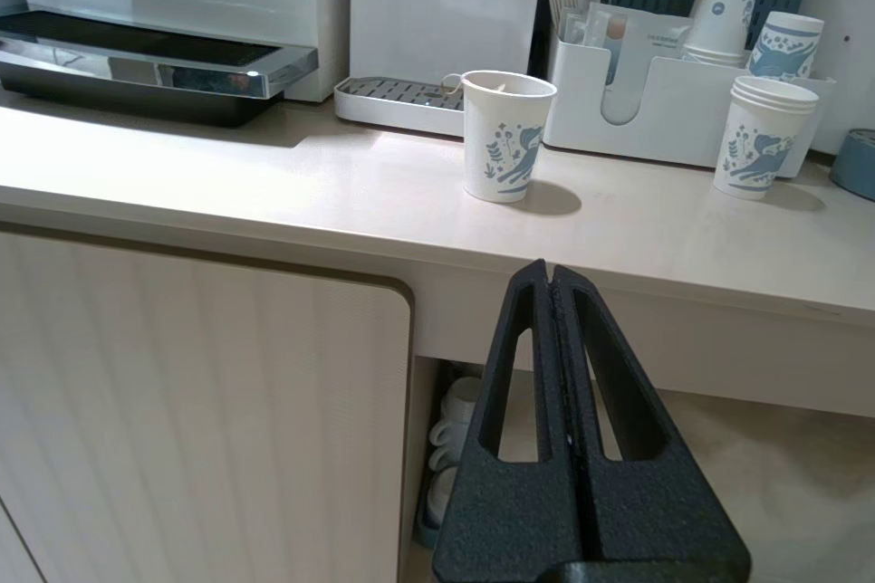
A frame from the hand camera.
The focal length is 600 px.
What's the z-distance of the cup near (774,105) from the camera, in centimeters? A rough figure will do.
About 52 centimeters.
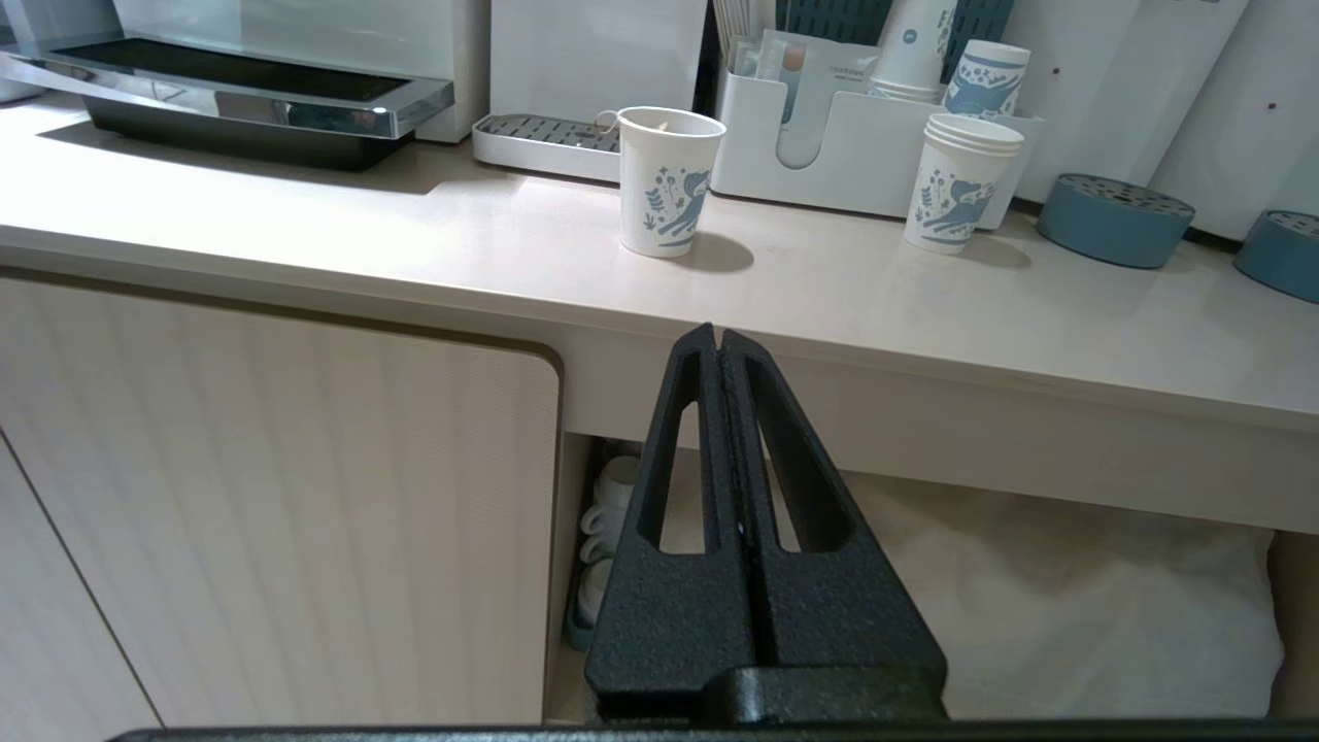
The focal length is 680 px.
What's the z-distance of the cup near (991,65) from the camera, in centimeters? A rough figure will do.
About 57 centimeters.
